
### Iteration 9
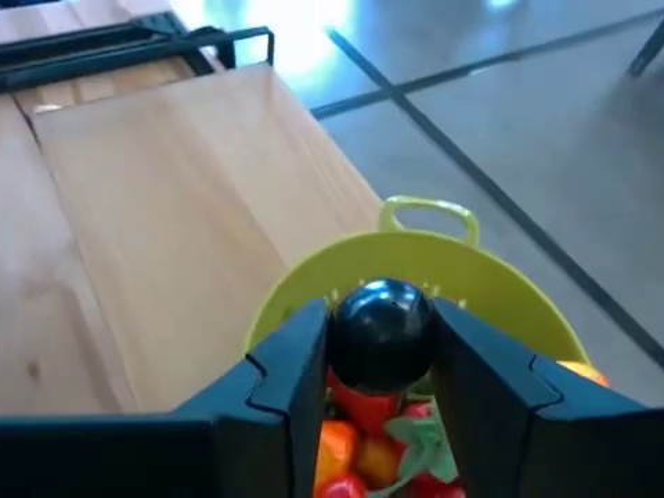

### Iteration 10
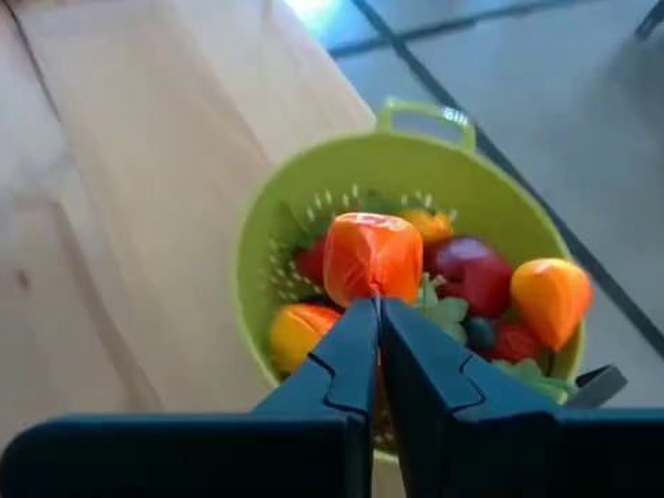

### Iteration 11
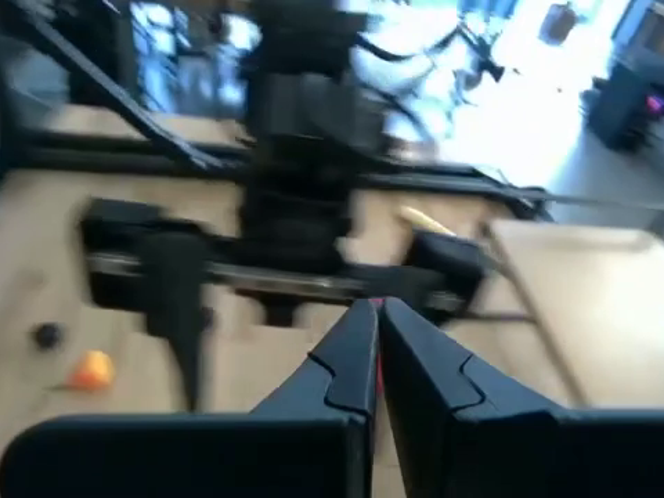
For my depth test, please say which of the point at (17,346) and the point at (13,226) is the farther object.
the point at (13,226)
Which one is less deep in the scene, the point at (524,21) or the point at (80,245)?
the point at (80,245)
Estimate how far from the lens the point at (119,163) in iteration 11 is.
about 24.6 inches
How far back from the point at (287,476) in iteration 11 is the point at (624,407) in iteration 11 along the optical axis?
about 10.3 inches
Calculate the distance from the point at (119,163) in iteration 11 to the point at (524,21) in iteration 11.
about 158.9 inches
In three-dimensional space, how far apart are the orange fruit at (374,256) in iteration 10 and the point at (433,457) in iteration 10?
about 2.2 inches
